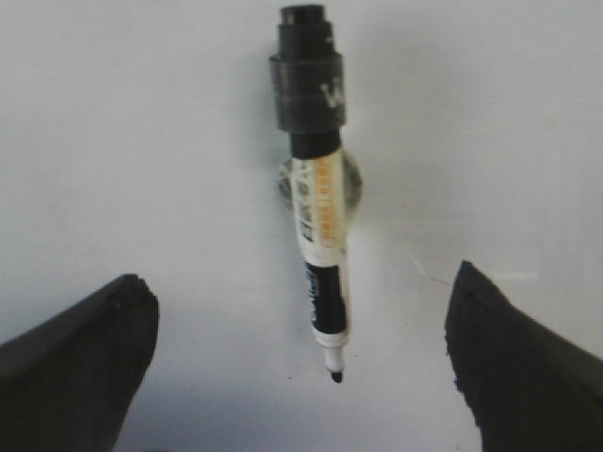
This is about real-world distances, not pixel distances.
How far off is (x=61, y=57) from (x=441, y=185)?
14.3 centimetres

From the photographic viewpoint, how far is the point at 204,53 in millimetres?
159

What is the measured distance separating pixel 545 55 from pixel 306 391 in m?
0.176

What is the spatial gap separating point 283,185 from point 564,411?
0.120m

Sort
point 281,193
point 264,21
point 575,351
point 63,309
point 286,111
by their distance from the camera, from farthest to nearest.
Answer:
1. point 63,309
2. point 281,193
3. point 264,21
4. point 286,111
5. point 575,351

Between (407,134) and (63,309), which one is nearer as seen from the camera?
(407,134)

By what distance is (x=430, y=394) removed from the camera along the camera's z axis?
0.721ft

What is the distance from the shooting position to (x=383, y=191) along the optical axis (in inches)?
6.91

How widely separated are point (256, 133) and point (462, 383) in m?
0.108

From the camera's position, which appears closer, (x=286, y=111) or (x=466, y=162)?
(x=286, y=111)

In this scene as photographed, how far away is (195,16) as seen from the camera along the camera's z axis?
0.154 meters

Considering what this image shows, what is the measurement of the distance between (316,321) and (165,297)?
7.5cm

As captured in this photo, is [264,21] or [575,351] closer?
[575,351]

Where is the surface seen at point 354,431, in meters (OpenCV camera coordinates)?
(0.027, 0.115, 0.237)

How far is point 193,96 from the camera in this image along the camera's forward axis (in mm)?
165

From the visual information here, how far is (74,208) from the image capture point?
18.9cm

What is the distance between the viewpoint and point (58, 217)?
19.1cm

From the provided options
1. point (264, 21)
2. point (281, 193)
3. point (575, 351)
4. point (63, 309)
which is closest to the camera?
point (575, 351)

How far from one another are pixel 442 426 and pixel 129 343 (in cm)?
18.7

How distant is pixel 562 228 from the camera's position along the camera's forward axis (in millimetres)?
178

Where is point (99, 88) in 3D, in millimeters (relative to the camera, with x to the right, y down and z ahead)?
(-73, -42, 167)

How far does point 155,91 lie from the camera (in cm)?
16.6

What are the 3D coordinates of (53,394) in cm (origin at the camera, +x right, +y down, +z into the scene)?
(-3.9, 2.9, 7.3)
